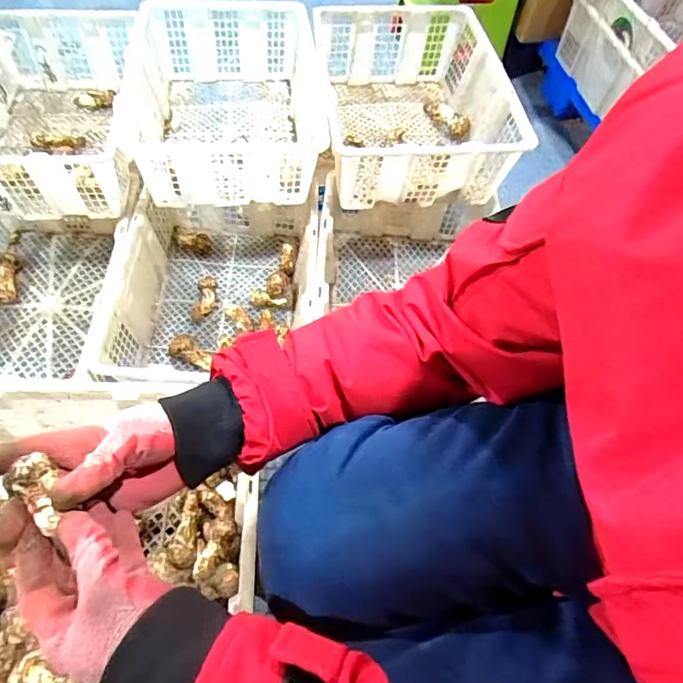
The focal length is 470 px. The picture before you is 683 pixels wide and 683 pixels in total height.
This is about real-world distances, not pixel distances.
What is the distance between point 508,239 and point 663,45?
41.80 inches

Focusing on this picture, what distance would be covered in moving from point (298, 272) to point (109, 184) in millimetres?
397

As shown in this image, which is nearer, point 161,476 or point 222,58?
point 161,476

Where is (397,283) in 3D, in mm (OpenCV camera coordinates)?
(121, -131, 1053)

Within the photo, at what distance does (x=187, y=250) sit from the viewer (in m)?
0.999

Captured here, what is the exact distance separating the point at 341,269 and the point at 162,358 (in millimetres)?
423

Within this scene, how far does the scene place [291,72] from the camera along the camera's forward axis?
3.475 ft

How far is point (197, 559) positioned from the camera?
0.555 meters

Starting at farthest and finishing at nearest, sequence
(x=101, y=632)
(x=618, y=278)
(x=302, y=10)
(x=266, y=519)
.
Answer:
(x=302, y=10) → (x=266, y=519) → (x=101, y=632) → (x=618, y=278)

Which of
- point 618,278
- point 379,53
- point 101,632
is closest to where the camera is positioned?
point 618,278

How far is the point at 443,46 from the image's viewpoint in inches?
42.32

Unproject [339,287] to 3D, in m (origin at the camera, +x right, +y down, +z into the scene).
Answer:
(-0.007, -0.119, 1.017)

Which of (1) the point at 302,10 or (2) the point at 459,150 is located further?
(1) the point at 302,10

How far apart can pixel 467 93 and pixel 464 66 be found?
3.33 inches

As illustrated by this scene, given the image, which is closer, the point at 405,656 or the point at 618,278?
the point at 618,278

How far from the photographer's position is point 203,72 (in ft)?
3.324

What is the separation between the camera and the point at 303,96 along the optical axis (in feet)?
3.442

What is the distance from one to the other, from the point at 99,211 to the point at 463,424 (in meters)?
0.761

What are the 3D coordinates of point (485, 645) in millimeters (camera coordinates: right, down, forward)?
(94, 201, 339)

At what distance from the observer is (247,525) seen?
0.487m

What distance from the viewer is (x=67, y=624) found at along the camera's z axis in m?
0.274

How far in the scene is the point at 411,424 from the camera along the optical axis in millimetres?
399

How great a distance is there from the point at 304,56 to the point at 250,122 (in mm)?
202
